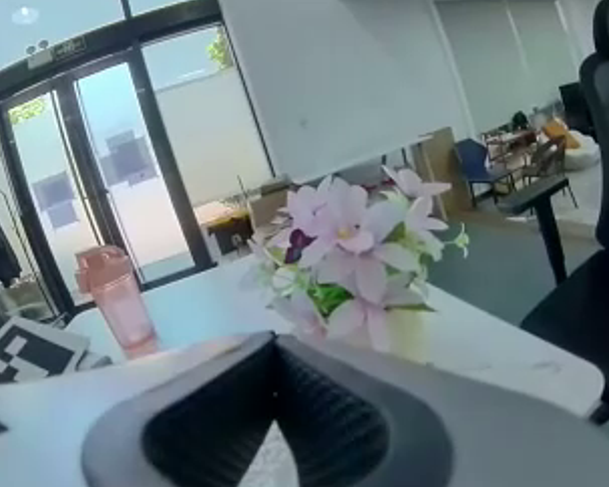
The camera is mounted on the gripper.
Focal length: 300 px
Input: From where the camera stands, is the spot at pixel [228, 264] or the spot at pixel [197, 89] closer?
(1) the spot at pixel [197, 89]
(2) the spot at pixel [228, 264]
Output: 2
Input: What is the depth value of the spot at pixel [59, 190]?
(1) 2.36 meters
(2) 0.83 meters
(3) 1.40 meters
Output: 1
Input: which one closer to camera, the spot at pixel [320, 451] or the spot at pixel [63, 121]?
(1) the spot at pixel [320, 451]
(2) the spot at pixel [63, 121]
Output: 1
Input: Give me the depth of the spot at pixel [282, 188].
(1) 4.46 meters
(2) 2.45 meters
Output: 2
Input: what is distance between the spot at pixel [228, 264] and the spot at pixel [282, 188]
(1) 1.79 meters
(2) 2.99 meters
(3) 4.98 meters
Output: 1
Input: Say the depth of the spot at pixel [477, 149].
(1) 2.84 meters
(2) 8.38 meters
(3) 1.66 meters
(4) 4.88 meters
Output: 1
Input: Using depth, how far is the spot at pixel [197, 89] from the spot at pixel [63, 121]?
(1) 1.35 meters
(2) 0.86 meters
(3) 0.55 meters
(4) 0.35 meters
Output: 1
